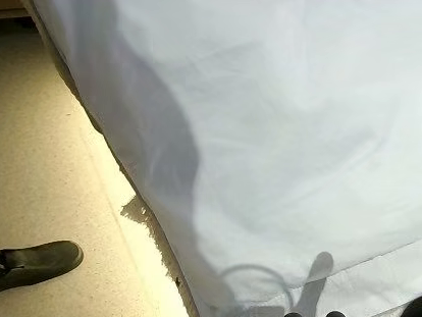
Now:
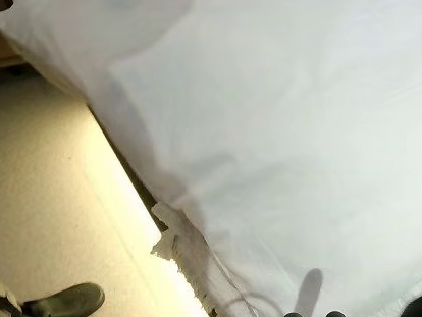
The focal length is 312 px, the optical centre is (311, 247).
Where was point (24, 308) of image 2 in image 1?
out of view
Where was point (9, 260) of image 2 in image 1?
out of view
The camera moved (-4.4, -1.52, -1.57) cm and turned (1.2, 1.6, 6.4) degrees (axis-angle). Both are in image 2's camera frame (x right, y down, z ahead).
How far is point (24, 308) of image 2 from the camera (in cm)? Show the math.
Match in image 1: out of view, so can't triangulate
Depth ≈ 50.7 cm
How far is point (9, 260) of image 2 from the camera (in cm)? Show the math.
Match in image 1: out of view, so can't triangulate
Depth ≈ 53.4 cm
